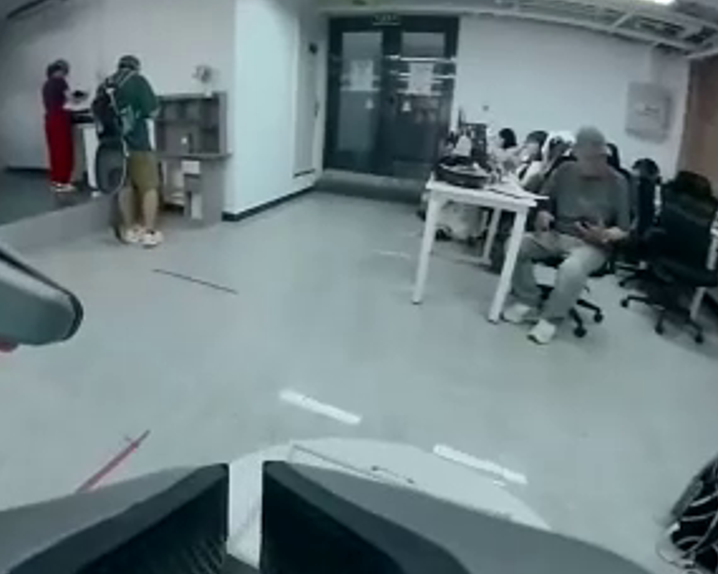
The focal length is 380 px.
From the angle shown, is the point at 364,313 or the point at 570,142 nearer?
the point at 364,313

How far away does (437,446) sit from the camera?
4.725 ft

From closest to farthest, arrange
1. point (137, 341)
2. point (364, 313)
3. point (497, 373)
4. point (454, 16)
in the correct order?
point (137, 341)
point (497, 373)
point (364, 313)
point (454, 16)

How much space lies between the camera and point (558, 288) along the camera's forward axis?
2.252 metres

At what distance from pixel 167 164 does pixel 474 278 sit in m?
3.060

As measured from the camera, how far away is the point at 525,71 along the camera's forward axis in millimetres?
4440

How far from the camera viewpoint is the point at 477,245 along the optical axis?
12.576ft

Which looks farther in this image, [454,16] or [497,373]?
[454,16]

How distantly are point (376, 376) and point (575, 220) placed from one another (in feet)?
4.990

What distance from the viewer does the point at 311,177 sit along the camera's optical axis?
5162mm

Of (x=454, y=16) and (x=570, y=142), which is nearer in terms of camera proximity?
(x=570, y=142)

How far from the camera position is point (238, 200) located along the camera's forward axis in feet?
12.165

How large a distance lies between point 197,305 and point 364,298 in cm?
104.8

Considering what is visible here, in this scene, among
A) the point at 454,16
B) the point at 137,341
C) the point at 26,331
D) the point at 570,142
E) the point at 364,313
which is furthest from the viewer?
the point at 454,16

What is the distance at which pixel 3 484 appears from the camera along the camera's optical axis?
31.35 inches

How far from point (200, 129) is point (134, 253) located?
1.527 metres

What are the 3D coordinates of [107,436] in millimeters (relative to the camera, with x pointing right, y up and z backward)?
(-871, -559, -1120)

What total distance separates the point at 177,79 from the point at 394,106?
288.9cm

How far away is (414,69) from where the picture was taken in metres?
4.785

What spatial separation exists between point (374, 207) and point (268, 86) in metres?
1.912

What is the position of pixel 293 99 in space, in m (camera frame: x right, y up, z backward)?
(-0.685, 2.223, -4.227)

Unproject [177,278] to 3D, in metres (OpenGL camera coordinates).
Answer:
(-1.208, 0.059, -2.374)

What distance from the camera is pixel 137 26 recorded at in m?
3.087
